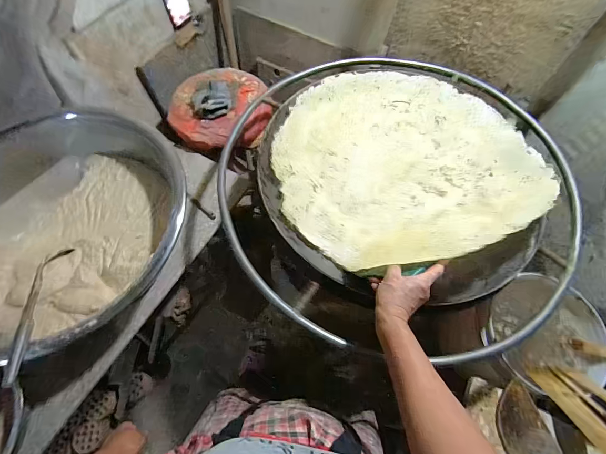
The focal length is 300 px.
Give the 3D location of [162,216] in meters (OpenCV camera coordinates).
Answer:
(-0.357, -0.026, 0.764)

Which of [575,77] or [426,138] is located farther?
[575,77]

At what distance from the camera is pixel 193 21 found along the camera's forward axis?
1.069m

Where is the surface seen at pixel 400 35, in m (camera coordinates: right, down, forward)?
(0.300, -0.590, 0.922)

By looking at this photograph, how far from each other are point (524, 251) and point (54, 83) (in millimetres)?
1178

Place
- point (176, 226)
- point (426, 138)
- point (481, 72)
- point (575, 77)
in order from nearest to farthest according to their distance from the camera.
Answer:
point (176, 226)
point (426, 138)
point (575, 77)
point (481, 72)

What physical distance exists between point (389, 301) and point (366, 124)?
46.6 cm

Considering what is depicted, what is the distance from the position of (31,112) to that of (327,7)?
36.86 inches

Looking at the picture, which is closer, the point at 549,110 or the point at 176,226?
the point at 176,226

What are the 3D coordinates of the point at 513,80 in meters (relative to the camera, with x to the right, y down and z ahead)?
(0.626, -0.437, 0.891)

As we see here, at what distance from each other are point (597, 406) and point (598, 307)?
359mm

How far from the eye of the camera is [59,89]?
2.585 ft

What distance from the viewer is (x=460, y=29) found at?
87.4 cm

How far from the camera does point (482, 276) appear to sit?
1.885 ft

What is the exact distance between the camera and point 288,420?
1.324 feet

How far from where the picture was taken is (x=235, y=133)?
2.497ft

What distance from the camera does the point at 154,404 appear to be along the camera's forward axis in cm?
119.0

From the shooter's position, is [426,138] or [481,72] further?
[481,72]

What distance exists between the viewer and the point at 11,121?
0.768m

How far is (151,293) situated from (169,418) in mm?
767

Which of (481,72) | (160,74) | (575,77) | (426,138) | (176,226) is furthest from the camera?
(160,74)

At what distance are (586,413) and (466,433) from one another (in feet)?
1.630

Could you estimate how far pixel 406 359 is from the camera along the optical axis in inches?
15.58
